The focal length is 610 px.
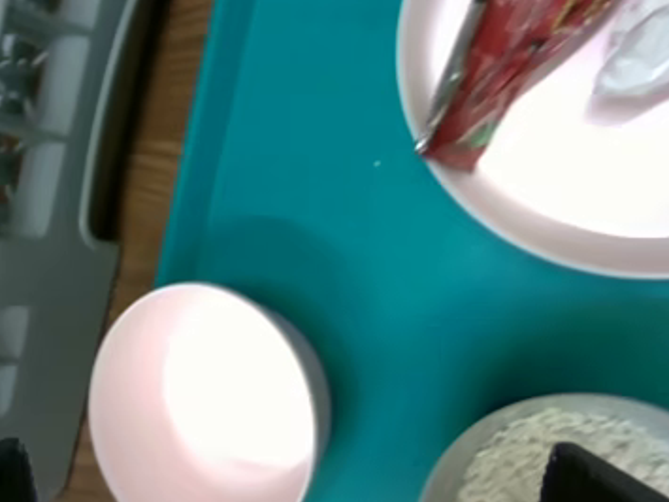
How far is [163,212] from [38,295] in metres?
0.078

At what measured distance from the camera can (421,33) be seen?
26.2cm

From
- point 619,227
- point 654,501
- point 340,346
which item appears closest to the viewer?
point 654,501

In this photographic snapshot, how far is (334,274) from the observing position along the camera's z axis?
29.3 centimetres

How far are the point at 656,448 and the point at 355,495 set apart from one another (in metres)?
0.128

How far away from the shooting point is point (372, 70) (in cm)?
28.7

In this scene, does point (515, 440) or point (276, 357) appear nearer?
point (515, 440)

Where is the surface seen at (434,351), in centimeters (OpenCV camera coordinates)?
(4.3, 4.5, 27.5)

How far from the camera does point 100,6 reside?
0.953 feet

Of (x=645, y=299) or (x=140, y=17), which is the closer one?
(x=645, y=299)

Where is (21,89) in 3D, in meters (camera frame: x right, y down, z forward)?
(-0.143, -0.074, 0.268)

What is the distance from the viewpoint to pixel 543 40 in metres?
0.244

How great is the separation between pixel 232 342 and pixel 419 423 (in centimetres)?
9.6

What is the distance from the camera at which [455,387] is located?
0.271 m

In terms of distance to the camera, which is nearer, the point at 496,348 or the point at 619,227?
the point at 619,227

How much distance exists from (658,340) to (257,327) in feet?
0.553

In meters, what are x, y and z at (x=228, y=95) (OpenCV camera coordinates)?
(-0.055, -0.081, 0.313)

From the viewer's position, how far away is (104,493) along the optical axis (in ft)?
1.138

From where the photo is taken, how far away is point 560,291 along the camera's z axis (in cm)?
25.7

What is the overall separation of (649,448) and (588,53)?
15.2 cm

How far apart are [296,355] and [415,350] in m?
0.059

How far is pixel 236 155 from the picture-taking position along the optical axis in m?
0.313

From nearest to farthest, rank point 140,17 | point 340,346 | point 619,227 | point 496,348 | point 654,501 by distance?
point 654,501
point 619,227
point 496,348
point 340,346
point 140,17
